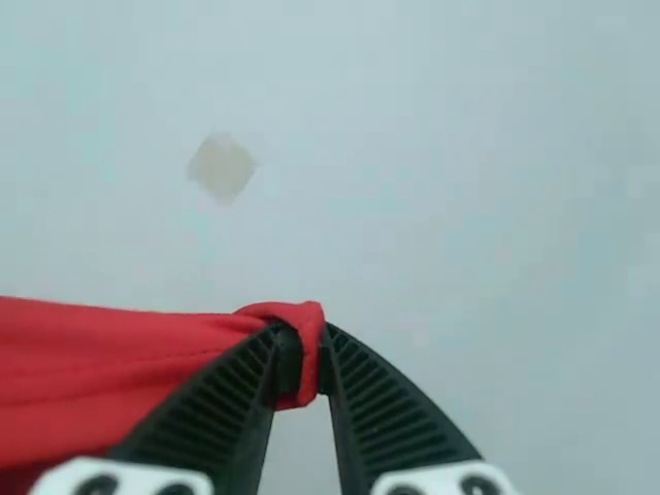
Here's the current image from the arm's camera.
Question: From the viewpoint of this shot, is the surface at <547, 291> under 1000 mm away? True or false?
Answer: True

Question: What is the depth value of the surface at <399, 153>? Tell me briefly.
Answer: Close to 523 mm.

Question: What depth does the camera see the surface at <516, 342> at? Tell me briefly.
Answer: Its depth is about 593 mm.

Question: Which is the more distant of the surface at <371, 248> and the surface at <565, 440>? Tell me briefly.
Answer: Farther: the surface at <565, 440>

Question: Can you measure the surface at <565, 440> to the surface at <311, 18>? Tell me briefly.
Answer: The distance is about 623 mm.

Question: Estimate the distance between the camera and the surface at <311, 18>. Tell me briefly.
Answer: 488 mm, roughly.

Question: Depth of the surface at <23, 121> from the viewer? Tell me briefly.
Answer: 463 mm or so.

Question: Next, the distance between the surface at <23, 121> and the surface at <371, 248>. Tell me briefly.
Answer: Best guess: 382 mm.

